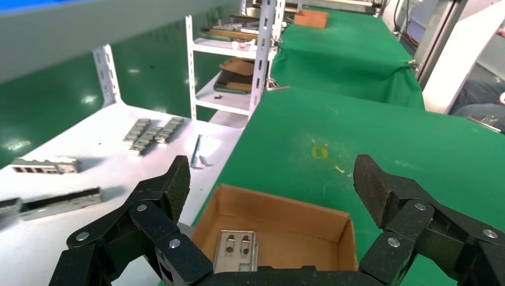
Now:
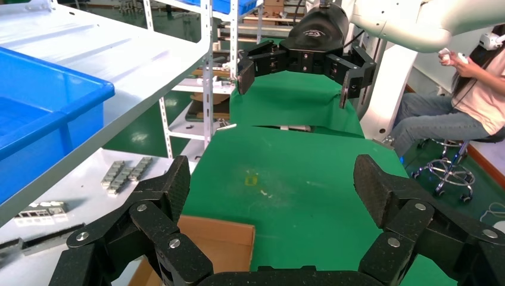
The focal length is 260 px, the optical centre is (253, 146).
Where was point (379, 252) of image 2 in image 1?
on the gripper
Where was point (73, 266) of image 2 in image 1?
on the gripper
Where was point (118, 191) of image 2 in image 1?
[142, 153]
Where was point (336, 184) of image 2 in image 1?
[435, 168]
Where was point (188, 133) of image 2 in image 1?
[216, 103]
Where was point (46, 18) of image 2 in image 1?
out of view
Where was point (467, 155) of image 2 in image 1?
out of view
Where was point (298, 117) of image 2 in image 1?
[351, 89]
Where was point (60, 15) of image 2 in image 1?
out of view
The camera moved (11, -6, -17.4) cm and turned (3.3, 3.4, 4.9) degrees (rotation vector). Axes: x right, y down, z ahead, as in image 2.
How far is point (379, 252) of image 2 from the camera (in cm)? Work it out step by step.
In image 1: it moves with the camera, so can't triangulate
Estimated depth ~ 8.3 cm
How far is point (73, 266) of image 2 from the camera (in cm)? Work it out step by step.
In image 1: it moves with the camera, so can't triangulate
Estimated depth ~ 8.2 cm
